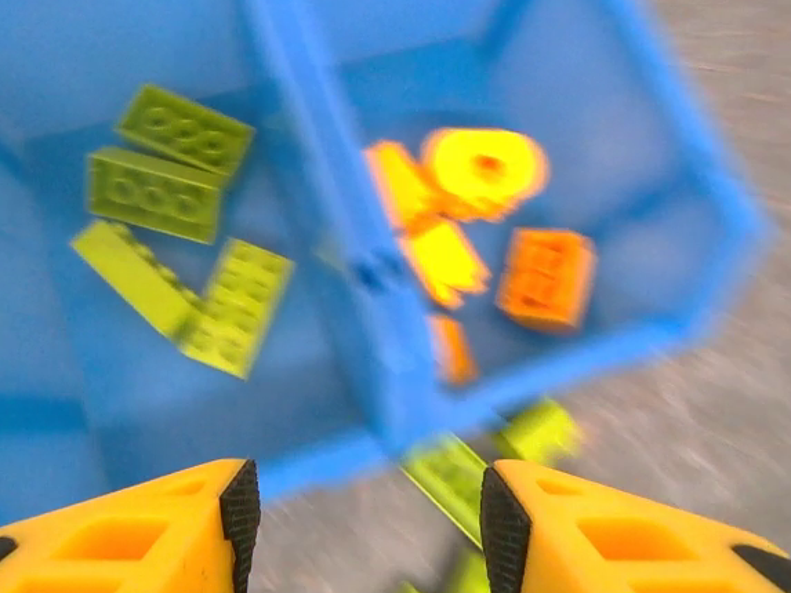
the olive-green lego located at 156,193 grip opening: 1.4 inches
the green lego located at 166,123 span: 2.6 inches
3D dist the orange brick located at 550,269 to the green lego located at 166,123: 8.6 inches
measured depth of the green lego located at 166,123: 11.2 inches
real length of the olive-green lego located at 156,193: 2.7 inches
